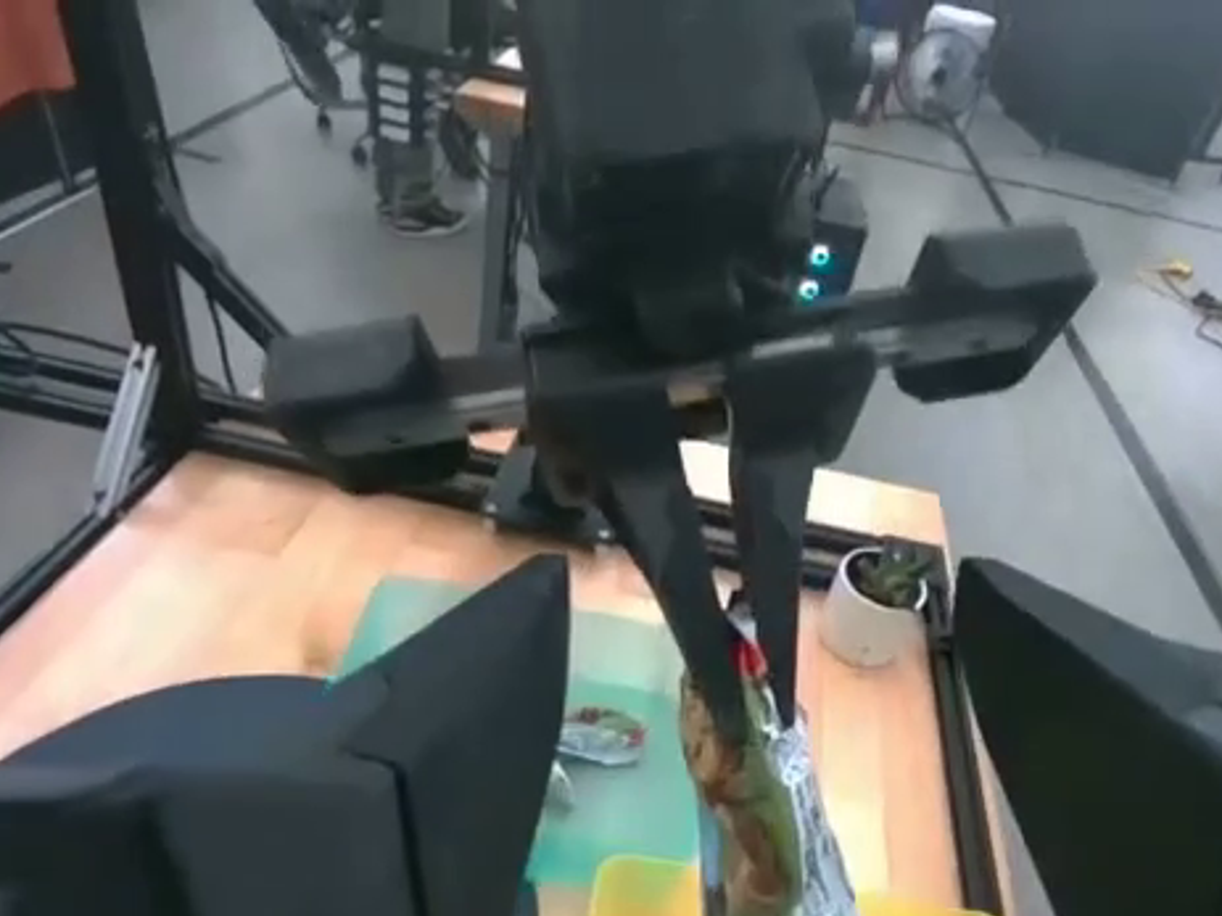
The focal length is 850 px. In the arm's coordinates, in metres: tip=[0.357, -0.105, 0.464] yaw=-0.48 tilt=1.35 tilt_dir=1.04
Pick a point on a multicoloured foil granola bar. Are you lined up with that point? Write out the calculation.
Multicoloured foil granola bar: pixel (750, 790)
Going straight down, the gripper lands: below the picture
Offset right in the picture ≈ 0.017 m
Offset up in the picture ≈ 0.025 m
Picture right, in the arm's axes = (cos(yaw), sin(yaw)) = (cos(-0.48), sin(-0.48)) = (0.887, -0.462)
Picture up, in the arm's axes = (-sin(yaw), cos(yaw)) = (0.462, 0.887)
Move = offset right × picture right + offset up × picture up = 0.017 × (0.887, -0.462) + 0.025 × (0.462, 0.887) = (0.027, 0.014) m
New position = tip + move = (0.357, -0.105) + (0.027, 0.014) = (0.384, -0.091) m
Distance to move = √(0.027² + 0.014²) = 0.030 m
Lined up (within 0.02 m)? 0.030 ≥ 0.02, so no
